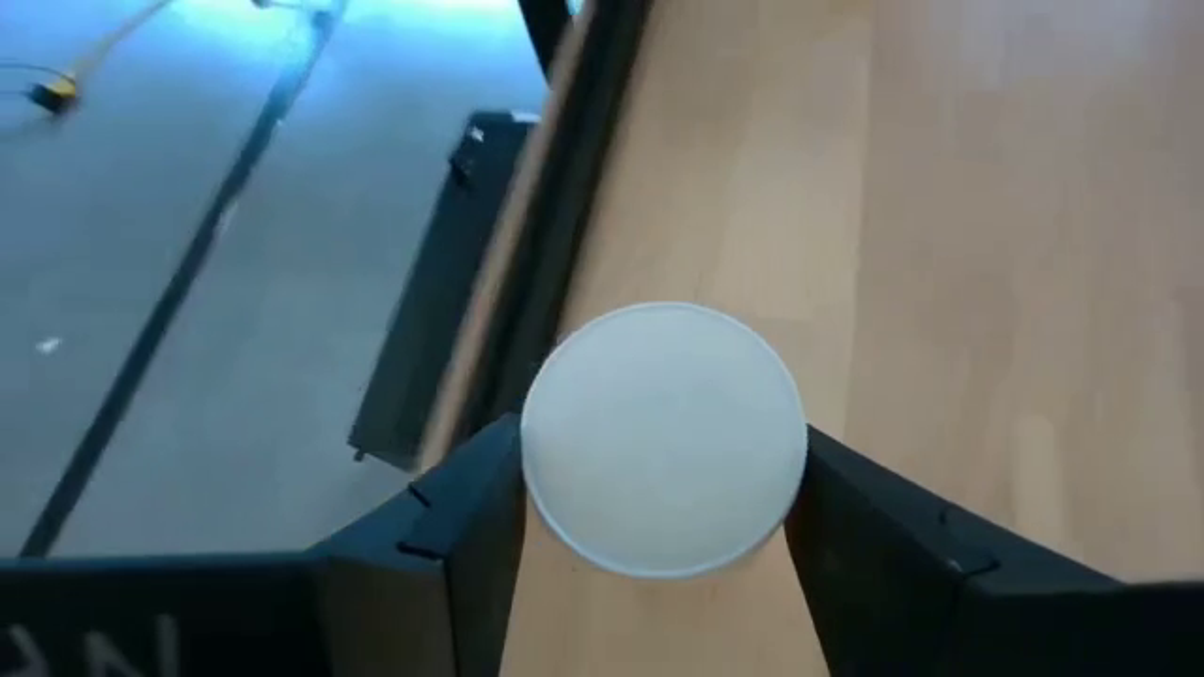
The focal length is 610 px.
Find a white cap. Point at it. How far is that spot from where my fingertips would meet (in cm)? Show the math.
Where the fingertips would meet: at (664, 450), depth ≈ 11.0 cm
White cap: at (663, 410), depth ≈ 9.8 cm
Ahead = object depth − fingertip depth = 9.8 − 11.0 = -1.2 cm
Right of the fingertips ≈ -0.1 cm
Down from the fingertips ≈ -0.8 cm
Total distance = √(ahead² + right² + down²) = √((-1.2)² + (-0.1)² + (-0.8)²) = 1.4 cm
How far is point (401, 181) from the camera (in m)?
1.441
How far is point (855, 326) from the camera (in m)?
0.199
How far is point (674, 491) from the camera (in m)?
0.093
